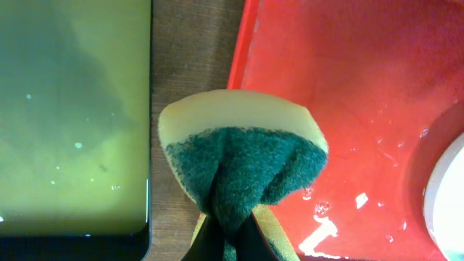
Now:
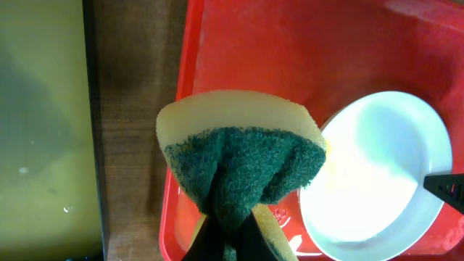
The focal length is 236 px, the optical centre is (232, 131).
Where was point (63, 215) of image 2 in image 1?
[110, 192]
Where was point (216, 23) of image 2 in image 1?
[272, 11]
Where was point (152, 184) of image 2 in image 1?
hidden
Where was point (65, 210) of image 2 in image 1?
[112, 188]
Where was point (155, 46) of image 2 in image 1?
[210, 31]
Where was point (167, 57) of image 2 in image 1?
[220, 44]
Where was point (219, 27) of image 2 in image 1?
[275, 16]
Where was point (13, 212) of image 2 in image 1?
[67, 184]
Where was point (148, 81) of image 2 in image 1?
[199, 67]
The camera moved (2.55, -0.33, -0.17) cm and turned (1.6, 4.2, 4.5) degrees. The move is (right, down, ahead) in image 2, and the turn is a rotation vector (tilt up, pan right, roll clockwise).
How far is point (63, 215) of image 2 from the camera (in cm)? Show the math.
Match in image 1: (110, 192)
Lens distortion: small
With the camera's turn undone = (110, 192) rotated by (-1.6, -4.2, -4.5) degrees = (92, 212)
Shift in x = 92 − 63 = 29 px
Pixels from centre = 92 − 232 = -140 px
Depth = (focal length × move right − pixels from centre × move ahead) ÷ shift = (236 × 2.55 − (-140) × (-0.17)) ÷ 29 = (601.8 − 23.8) ÷ 29 = 578 ÷ 29 = 19.9 cm
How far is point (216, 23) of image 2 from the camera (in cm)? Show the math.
Match in image 1: (272, 11)
Lens distortion: small
With the camera's turn undone = (272, 11) rotated by (-1.6, -4.2, -4.5) degrees = (245, 18)
Shift in x = 245 − 216 = 29 px
Pixels from centre = 245 − 232 = 13 px
Depth = (focal length × move right − pixels from centre × move ahead) ÷ shift = (236 × 2.55 − 13 × (-0.17)) ÷ 29 = (601.8 − (-2.21)) ÷ 29 = 604.01 ÷ 29 = 20.8 cm
